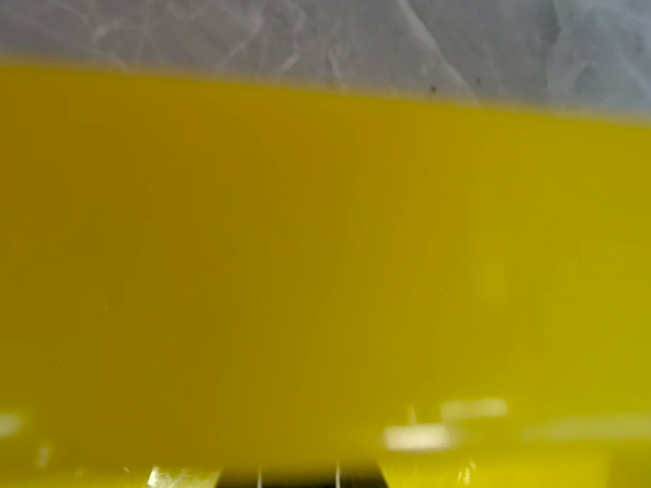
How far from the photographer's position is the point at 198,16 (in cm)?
7.9

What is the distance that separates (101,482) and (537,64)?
140 mm

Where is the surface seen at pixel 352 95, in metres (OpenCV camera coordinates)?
(0.006, -0.031, 0.087)

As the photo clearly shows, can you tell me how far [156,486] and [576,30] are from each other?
0.475ft

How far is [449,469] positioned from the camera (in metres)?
0.112

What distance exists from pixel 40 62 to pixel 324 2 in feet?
0.192

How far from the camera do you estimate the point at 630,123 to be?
0.100 metres

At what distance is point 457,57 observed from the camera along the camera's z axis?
9.0 cm

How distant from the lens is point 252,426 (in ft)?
0.301

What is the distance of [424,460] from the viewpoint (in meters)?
0.112

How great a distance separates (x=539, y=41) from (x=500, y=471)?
10.5 cm

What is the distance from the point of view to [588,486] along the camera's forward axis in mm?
120

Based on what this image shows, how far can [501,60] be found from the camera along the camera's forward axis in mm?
91

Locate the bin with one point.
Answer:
(301, 260)

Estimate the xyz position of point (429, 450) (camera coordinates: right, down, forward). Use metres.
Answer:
(0.027, 0.051, 0.109)
